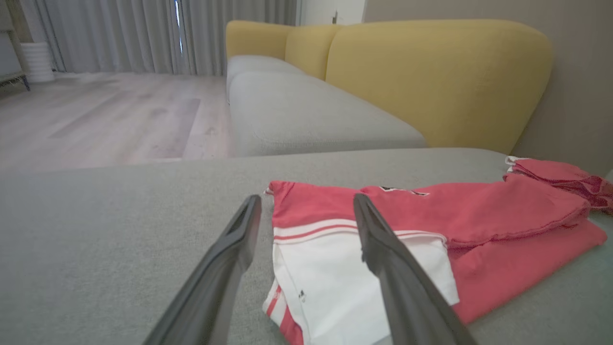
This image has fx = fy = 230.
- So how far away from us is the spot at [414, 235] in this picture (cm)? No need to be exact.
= 21
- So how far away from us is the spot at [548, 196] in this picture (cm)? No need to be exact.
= 31
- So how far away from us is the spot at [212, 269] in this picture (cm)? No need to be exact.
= 7
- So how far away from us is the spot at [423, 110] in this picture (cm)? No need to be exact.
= 78
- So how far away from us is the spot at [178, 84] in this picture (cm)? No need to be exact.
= 254
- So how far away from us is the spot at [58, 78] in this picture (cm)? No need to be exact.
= 236
